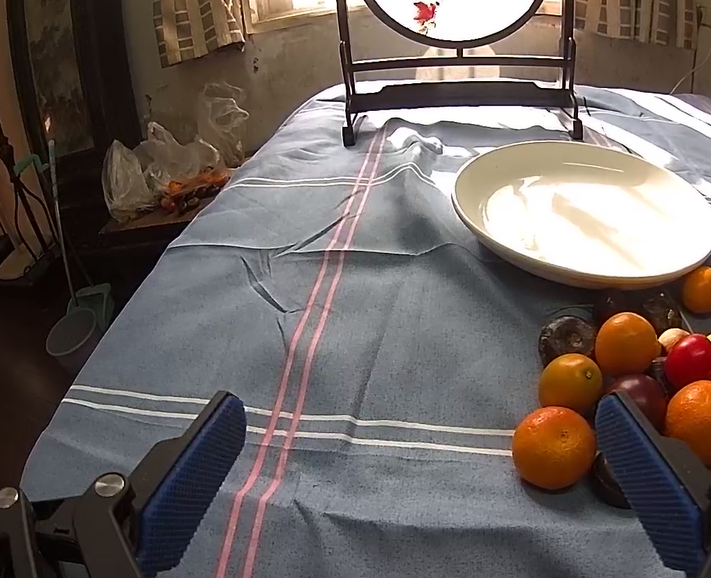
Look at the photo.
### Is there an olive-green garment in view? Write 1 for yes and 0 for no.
0

### More than 200 cm between the camera and pixel (69, 162)? Write 1 for yes and 0 for no.
0

### Please tell me the depth of pixel (567, 91) as seen from the camera. Measure in centimetres.
54.9 cm.

